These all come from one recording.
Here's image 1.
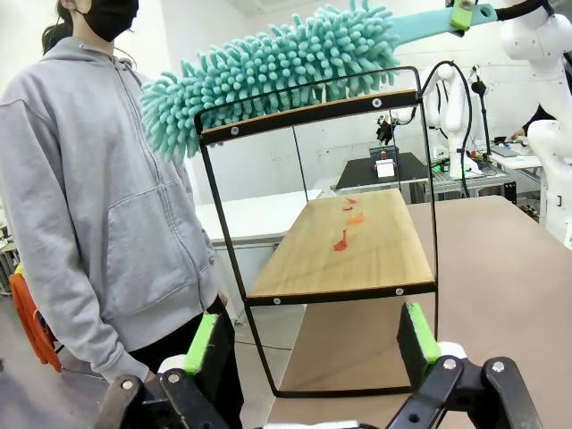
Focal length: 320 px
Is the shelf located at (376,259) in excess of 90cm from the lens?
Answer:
no
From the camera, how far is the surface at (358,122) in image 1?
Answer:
333.7cm
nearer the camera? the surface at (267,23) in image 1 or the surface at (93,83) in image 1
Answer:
the surface at (93,83) in image 1
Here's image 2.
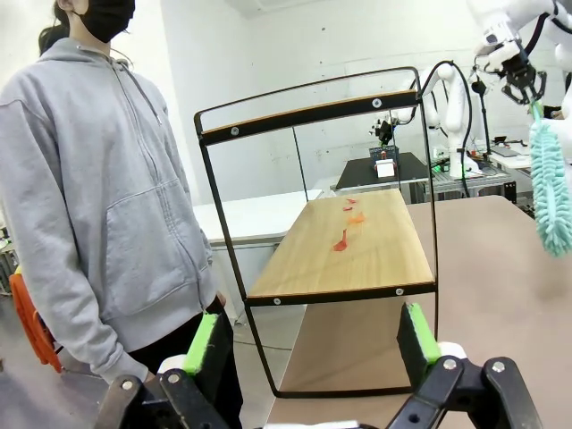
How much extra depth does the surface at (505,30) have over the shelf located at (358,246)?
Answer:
10.7cm
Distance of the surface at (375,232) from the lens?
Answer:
44.5cm
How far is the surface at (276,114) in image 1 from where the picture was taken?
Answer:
28.8cm
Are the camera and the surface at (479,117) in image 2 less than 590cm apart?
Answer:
yes
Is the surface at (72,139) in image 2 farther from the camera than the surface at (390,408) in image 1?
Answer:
yes
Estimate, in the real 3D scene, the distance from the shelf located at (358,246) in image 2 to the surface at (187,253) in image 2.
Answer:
33.1cm
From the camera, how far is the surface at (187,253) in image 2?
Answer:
58.7cm
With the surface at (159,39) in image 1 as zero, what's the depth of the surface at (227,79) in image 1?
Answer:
-136.0cm
